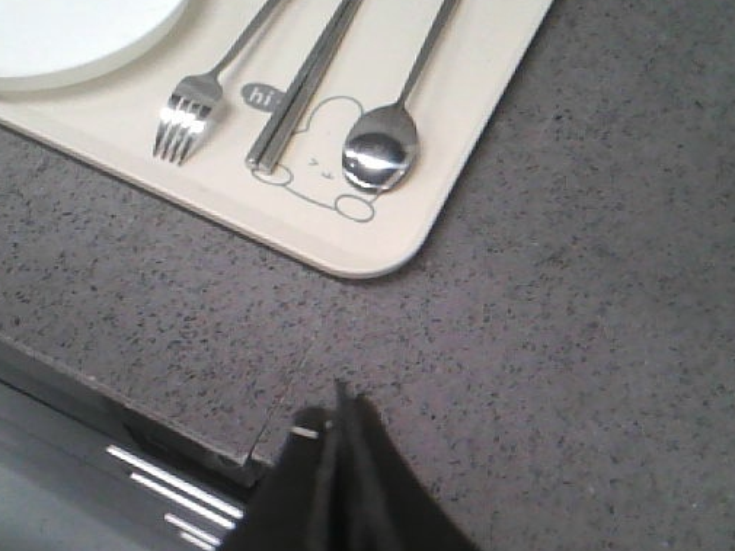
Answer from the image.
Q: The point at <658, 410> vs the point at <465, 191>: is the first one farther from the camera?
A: No
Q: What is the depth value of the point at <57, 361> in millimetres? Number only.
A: 301
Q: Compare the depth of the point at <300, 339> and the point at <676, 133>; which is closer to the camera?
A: point at <300, 339>
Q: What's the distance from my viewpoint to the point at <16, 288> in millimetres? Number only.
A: 317
